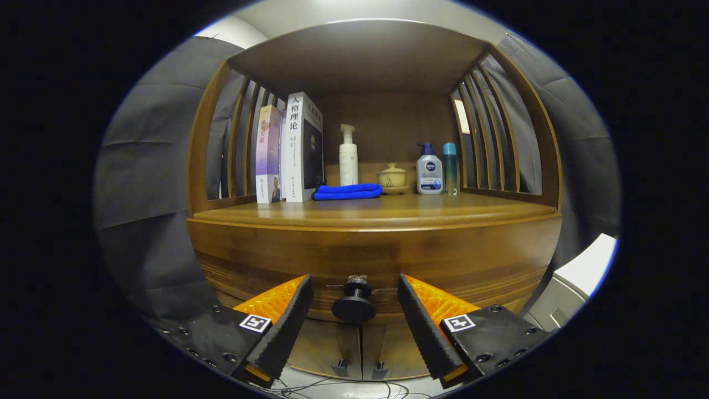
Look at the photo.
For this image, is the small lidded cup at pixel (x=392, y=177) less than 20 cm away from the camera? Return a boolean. False
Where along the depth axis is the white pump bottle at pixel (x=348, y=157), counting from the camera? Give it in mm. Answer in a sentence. The camera sees the white pump bottle at pixel (x=348, y=157) at a depth of 401 mm.
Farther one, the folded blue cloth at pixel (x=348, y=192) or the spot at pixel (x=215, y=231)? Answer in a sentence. Between the folded blue cloth at pixel (x=348, y=192) and the spot at pixel (x=215, y=231), the one lying at greater depth is the folded blue cloth at pixel (x=348, y=192).
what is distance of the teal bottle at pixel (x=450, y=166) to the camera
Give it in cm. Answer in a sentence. The distance from the camera to the teal bottle at pixel (x=450, y=166) is 39.3 cm.
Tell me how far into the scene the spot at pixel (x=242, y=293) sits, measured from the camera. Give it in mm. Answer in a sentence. The camera sees the spot at pixel (x=242, y=293) at a depth of 189 mm.
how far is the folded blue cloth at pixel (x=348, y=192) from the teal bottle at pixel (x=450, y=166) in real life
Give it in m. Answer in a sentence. The distance from the teal bottle at pixel (x=450, y=166) to the folded blue cloth at pixel (x=348, y=192) is 0.257 m.
